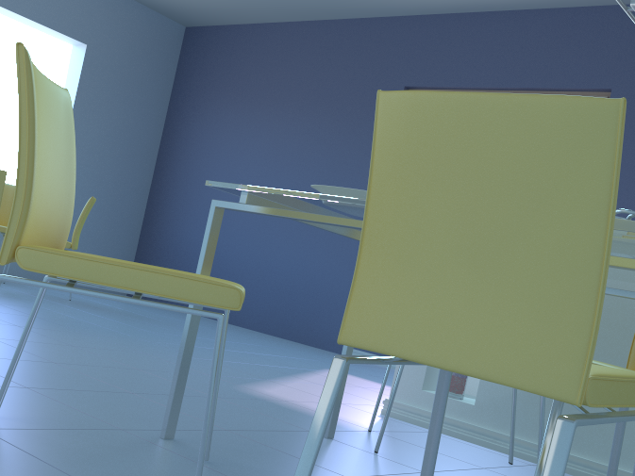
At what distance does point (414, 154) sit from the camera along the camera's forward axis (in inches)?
45.9

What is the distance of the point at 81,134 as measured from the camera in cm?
691

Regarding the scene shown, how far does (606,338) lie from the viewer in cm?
273

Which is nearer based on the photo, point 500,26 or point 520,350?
point 520,350

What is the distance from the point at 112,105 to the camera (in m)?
7.12

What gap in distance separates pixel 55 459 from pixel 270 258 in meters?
5.08

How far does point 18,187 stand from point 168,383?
4.80 ft

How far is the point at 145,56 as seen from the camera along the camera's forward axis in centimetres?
733

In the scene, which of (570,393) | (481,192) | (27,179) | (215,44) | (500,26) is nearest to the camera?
(570,393)

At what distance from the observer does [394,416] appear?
3115 millimetres

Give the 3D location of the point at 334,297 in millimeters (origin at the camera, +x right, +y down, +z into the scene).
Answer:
(122, 435, 6112)

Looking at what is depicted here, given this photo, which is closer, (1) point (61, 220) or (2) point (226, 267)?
(1) point (61, 220)

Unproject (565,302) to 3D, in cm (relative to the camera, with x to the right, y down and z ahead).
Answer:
(31, 8, 105)

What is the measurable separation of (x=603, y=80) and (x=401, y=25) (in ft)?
5.25

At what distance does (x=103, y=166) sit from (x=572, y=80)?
3.86 meters

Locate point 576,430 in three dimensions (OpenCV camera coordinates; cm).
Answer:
(84, 62, 273)

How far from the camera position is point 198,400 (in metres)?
2.51

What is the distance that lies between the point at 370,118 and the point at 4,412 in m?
4.75

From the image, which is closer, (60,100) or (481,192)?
(481,192)

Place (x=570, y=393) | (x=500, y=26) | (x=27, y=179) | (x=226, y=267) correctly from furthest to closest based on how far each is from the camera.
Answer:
(x=226, y=267) > (x=500, y=26) > (x=27, y=179) > (x=570, y=393)

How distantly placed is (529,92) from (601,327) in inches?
123

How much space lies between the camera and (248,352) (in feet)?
14.9

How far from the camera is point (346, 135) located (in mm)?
6317
